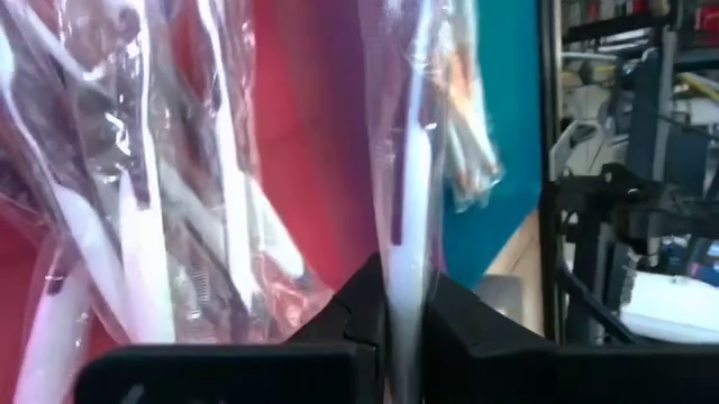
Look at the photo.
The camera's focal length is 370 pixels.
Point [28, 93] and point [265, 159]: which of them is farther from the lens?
Point [265, 159], I'd say.
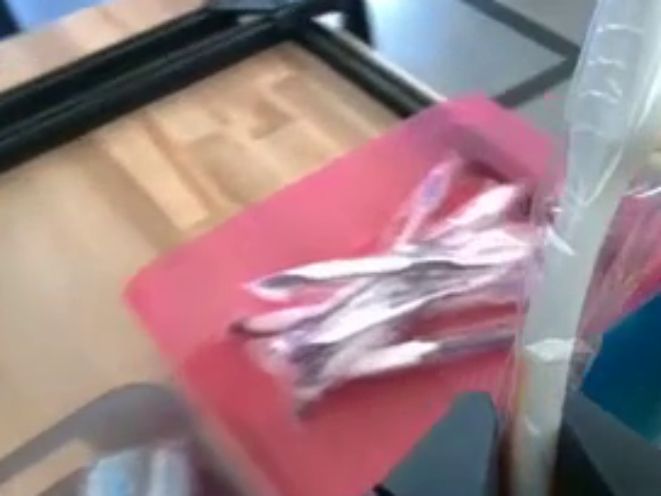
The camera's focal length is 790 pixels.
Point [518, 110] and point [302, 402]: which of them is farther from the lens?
Point [518, 110], I'd say.
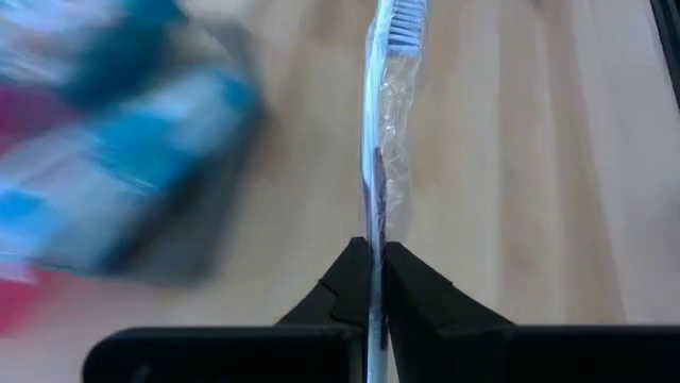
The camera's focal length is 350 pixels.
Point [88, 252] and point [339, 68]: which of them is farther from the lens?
Point [339, 68], I'd say.
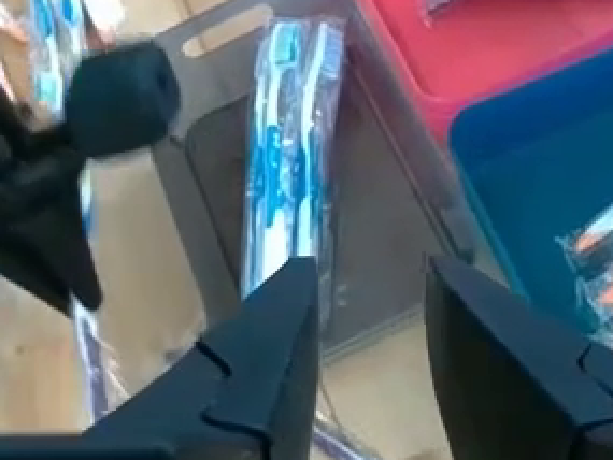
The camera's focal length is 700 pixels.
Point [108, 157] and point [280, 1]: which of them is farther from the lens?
Point [280, 1], I'd say.
